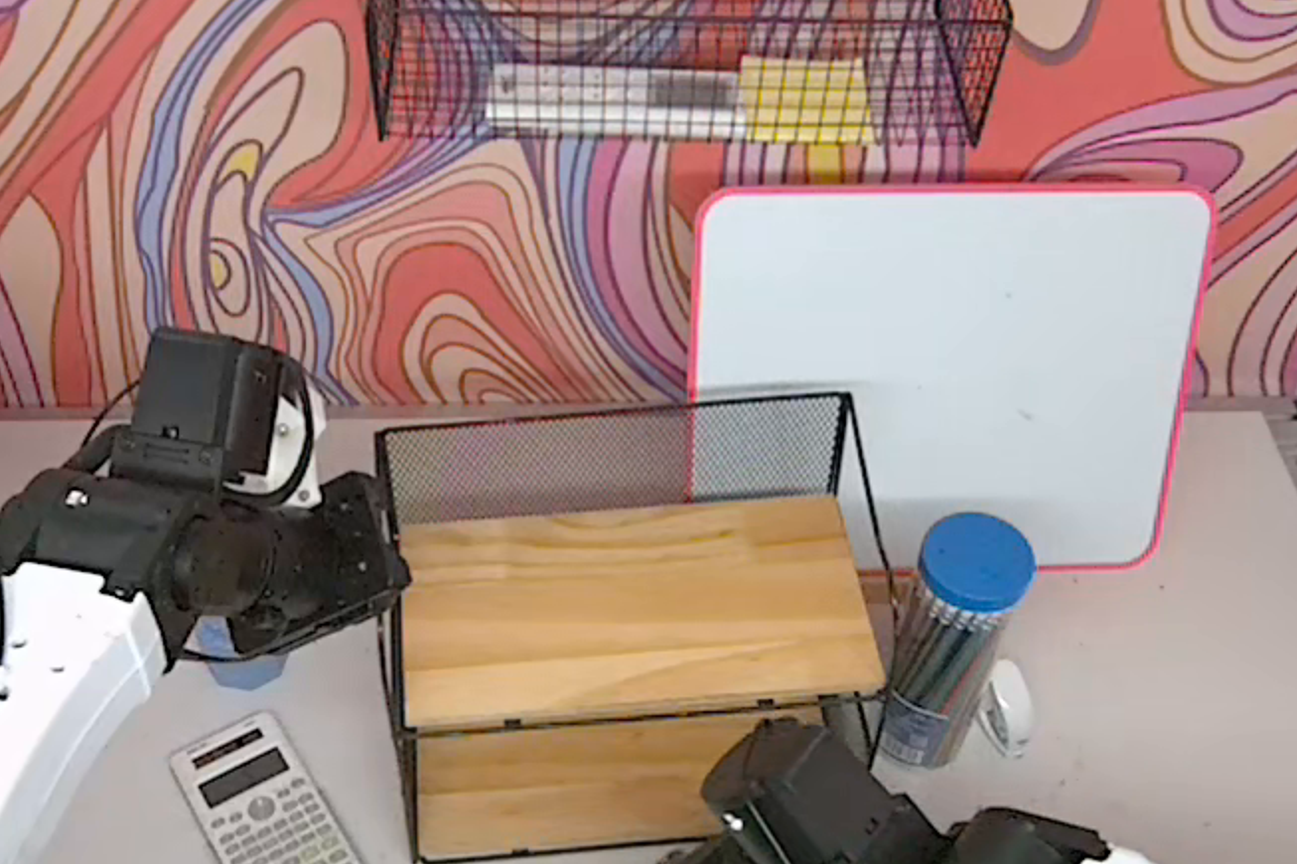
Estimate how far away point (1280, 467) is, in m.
1.20
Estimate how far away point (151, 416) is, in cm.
62.7
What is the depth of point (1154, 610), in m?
1.09
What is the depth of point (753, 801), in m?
0.63
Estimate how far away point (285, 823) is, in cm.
96.6
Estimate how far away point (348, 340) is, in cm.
120.8
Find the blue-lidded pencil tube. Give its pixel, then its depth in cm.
(970, 569), 87.0 cm
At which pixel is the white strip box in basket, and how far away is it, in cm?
(541, 98), 82.9 cm
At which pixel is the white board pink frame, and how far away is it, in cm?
(1027, 356), 99.2 cm
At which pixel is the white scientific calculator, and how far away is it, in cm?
(285, 861), 95.0 cm
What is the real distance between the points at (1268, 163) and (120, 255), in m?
0.88
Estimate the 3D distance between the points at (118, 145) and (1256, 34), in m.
0.82
